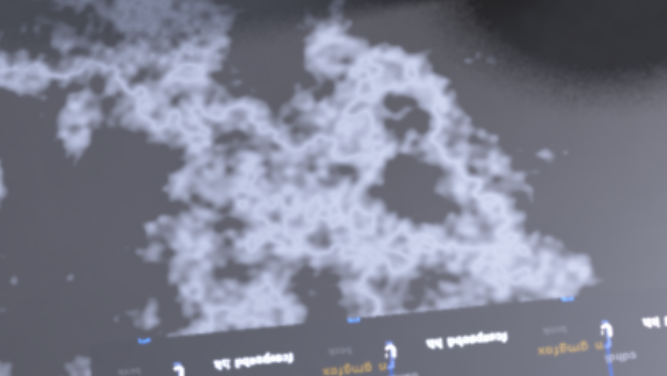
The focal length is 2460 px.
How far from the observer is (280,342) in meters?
0.634

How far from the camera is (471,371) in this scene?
625 millimetres

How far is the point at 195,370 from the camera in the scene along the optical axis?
633 millimetres

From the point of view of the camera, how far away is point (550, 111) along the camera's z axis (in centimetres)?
67.9

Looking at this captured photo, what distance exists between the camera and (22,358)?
2.165 feet

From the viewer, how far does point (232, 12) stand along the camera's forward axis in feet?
2.307

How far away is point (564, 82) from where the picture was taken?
2.241ft
